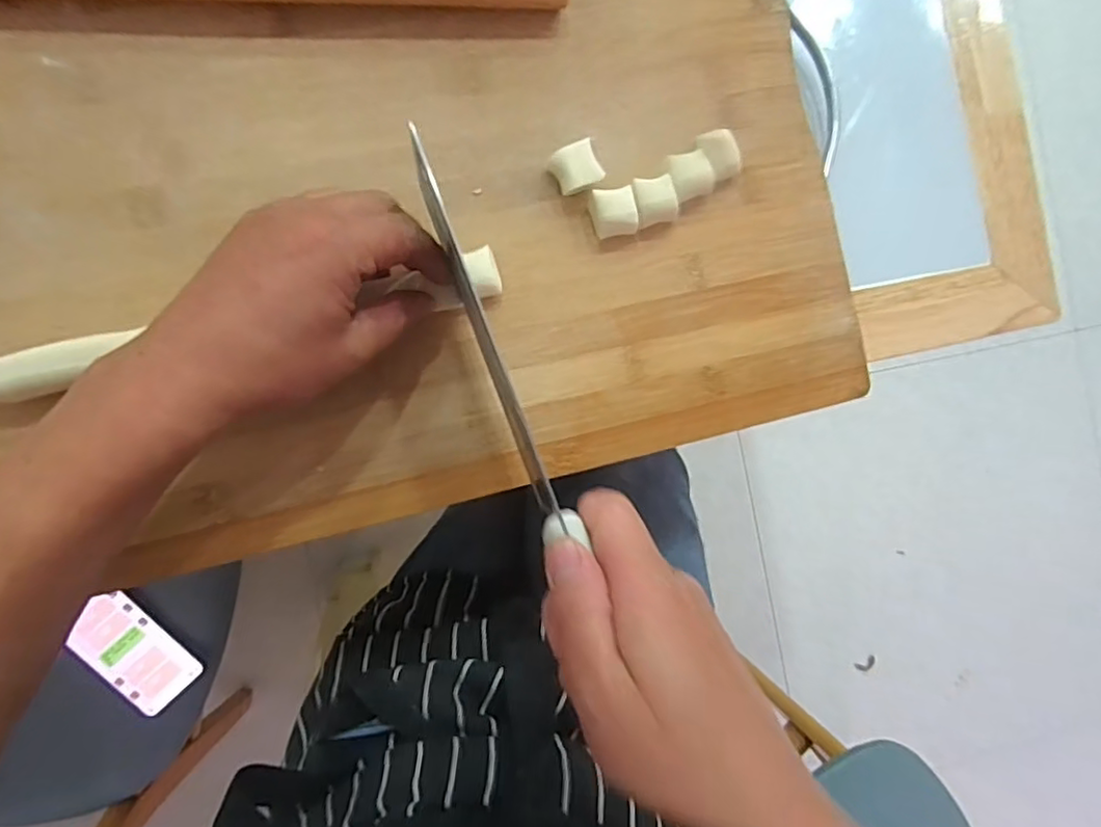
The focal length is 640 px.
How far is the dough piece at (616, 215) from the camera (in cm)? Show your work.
Edge pixels: (595, 189), (604, 240)
Real size: about 2.9 cm
Size in the image = sqrt((604 - 595)^2 + (240 - 189)^2) = 52 px
Depth = focal length * real size / size in the image = 640 * 2.9 / 52 = 35.7 cm
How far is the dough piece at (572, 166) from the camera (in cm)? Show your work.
Edge pixels: (547, 172), (594, 151)
Real size: about 2.8 cm
Size in the image = sqrt((594 - 547)^2 + (172 - 151)^2) = 51 px
Depth = focal length * real size / size in the image = 640 * 2.8 / 51 = 35.1 cm
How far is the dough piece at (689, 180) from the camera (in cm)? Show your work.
Edge pixels: (684, 153), (700, 197)
Real size: about 2.6 cm
Size in the image = sqrt((700 - 684)^2 + (197 - 153)^2) = 47 px
Depth = focal length * real size / size in the image = 640 * 2.6 / 47 = 35.4 cm
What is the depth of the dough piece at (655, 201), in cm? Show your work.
Edge pixels: (638, 178), (648, 228)
Real size: about 2.8 cm
Size in the image = sqrt((648 - 638)^2 + (228 - 178)^2) = 51 px
Depth = focal length * real size / size in the image = 640 * 2.8 / 51 = 35.1 cm
